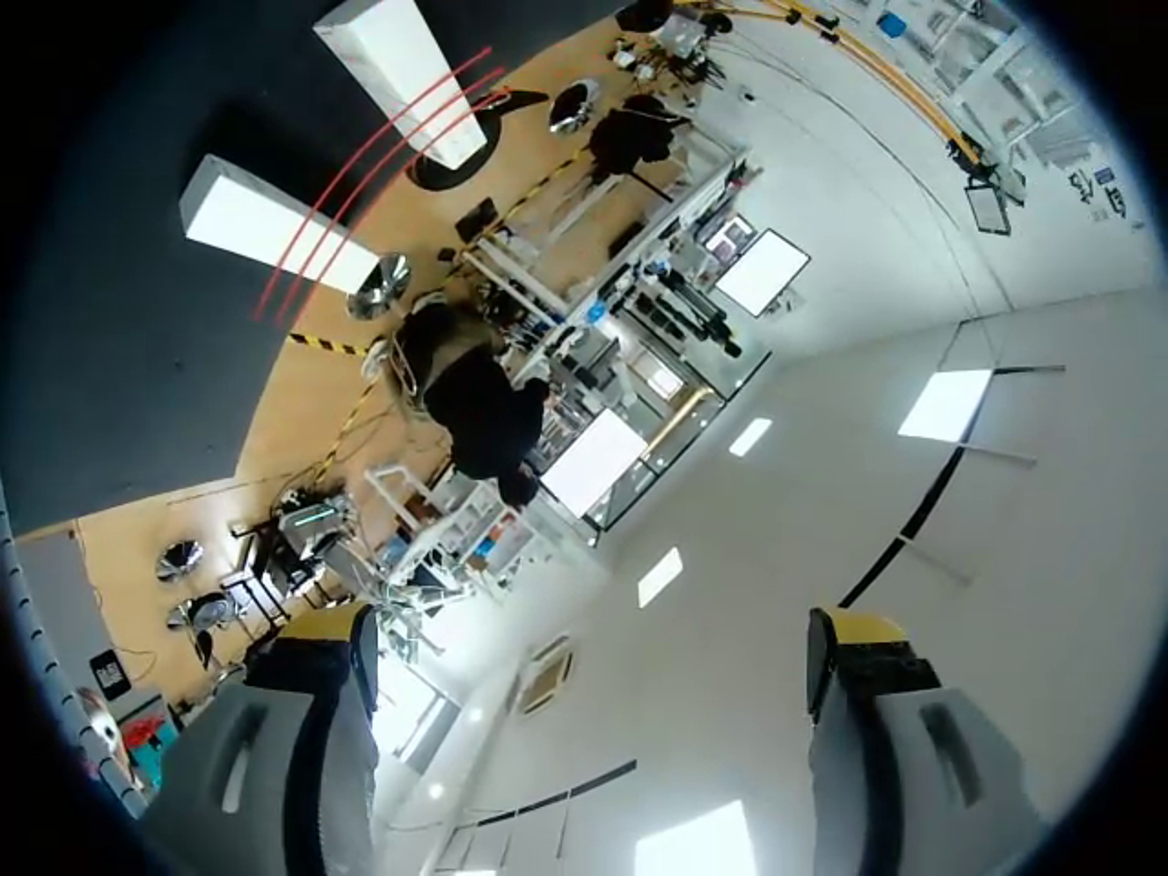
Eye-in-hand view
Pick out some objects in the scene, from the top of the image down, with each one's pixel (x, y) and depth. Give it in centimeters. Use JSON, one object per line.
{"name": "computer monitor", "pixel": [734, 234], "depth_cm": 210.6}
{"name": "computer monitor", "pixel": [771, 261], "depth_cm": 205.7}
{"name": "computer monitor", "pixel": [597, 458], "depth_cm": 227.3}

